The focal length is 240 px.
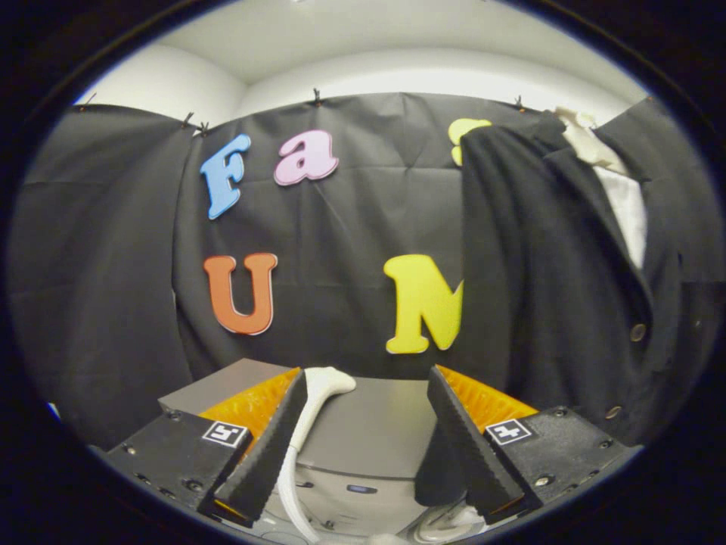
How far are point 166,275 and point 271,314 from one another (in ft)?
1.537

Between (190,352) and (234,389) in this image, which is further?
(190,352)

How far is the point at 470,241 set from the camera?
0.244 m

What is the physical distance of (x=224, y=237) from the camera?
73.1cm

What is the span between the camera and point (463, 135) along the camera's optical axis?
0.825 ft

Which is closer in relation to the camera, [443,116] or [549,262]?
[549,262]

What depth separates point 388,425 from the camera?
1.000 ft

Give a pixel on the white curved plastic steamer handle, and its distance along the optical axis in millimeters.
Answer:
[318,393], 353 millimeters

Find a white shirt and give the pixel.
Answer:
[624, 204]

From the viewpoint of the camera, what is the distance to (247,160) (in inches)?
28.44

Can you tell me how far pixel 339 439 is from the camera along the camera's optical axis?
0.885 ft

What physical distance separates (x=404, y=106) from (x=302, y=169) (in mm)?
452

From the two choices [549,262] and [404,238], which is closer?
[549,262]

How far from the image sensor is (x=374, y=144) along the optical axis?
0.670m

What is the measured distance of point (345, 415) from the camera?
33.9cm

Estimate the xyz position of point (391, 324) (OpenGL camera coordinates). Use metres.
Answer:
(0.078, -0.164, -0.659)

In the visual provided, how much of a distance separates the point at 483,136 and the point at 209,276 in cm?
88.5

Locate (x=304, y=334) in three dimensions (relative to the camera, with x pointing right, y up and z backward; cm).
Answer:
(-17.6, -21.0, -69.3)

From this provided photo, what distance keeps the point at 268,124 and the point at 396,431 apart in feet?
3.635

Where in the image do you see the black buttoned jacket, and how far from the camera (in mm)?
(552, 288), 166 mm
